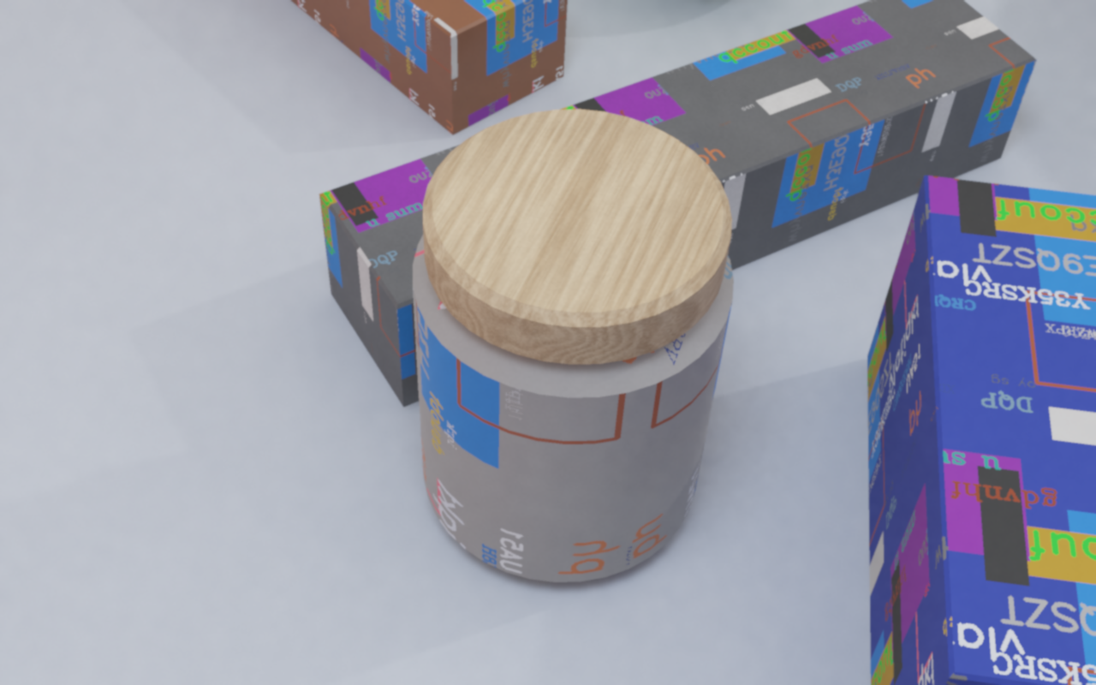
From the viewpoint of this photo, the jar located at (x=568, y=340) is 274 mm away.
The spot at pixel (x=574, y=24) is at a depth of 485 mm.
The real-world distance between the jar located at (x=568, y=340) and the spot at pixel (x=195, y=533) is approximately 125 mm.
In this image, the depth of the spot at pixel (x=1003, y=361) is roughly 302 mm.
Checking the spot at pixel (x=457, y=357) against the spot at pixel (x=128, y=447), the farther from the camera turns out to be the spot at pixel (x=128, y=447).
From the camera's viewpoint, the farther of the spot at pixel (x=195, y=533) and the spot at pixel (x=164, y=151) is the spot at pixel (x=164, y=151).
